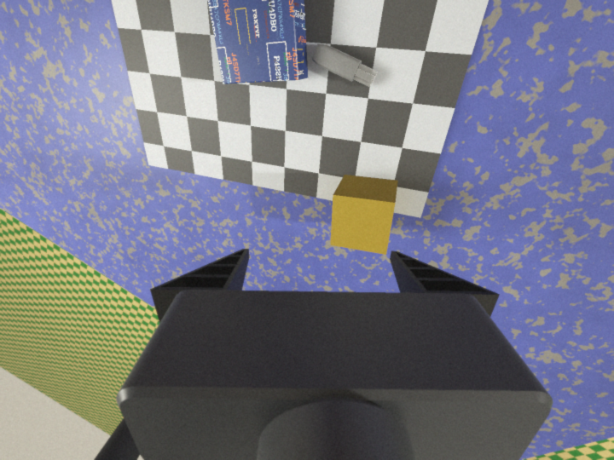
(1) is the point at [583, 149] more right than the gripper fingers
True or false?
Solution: True
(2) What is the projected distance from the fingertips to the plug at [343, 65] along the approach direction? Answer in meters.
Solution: About 0.106m
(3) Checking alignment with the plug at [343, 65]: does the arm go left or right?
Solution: Right
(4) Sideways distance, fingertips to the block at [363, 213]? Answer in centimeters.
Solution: 3.9cm to the right
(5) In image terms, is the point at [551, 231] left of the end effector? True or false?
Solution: False
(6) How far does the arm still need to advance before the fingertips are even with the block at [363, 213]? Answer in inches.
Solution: About 2.6in
